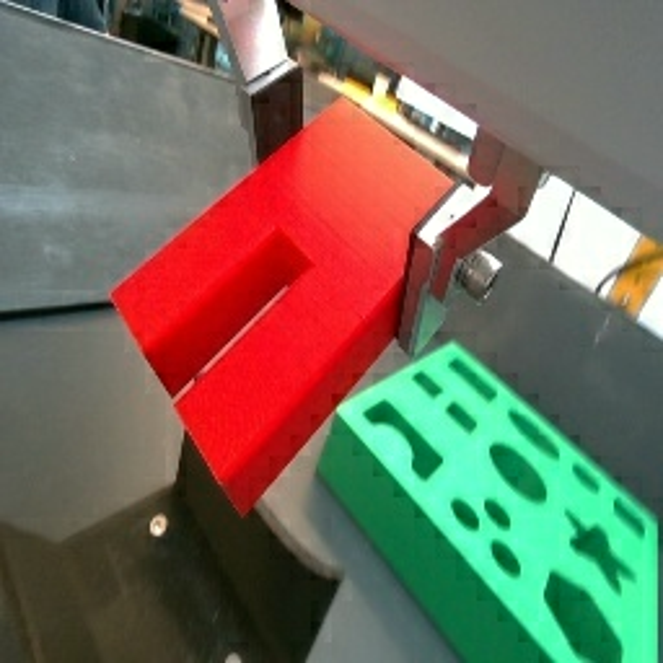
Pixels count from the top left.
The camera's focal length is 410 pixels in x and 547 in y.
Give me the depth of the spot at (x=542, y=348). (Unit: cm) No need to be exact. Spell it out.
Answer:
fifty-one centimetres
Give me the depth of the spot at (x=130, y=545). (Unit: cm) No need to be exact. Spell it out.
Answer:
twenty-three centimetres
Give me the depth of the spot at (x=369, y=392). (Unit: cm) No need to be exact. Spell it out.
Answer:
thirty-four centimetres
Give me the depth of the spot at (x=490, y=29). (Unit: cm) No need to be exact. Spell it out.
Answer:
seven centimetres
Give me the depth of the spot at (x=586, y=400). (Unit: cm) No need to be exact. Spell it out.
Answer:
forty-eight centimetres
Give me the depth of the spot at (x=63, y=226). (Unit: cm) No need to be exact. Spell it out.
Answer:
thirty-five centimetres
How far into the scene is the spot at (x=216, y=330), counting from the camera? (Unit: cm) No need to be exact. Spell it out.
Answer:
thirteen centimetres
